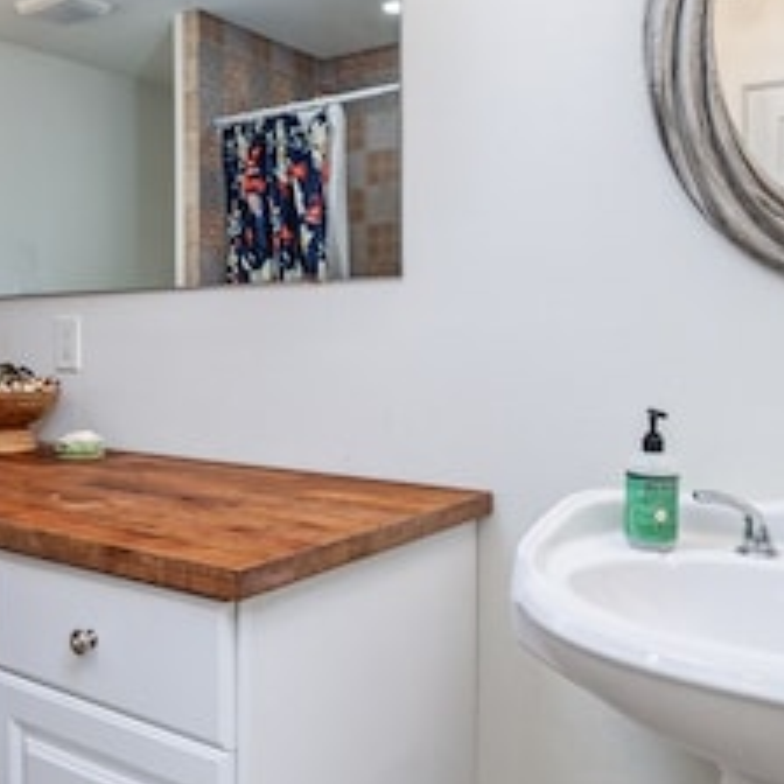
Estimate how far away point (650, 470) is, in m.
1.185
